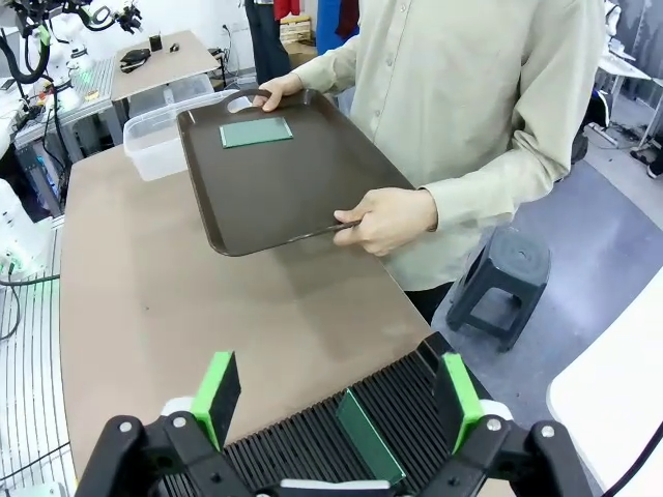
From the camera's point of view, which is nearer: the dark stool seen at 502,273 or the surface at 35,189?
dark stool seen at 502,273
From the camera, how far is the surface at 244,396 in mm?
491
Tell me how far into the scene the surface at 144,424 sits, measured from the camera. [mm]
450
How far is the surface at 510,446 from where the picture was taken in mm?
86
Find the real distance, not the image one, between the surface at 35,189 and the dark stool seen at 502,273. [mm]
3019
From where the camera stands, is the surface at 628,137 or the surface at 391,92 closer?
surface at 391,92
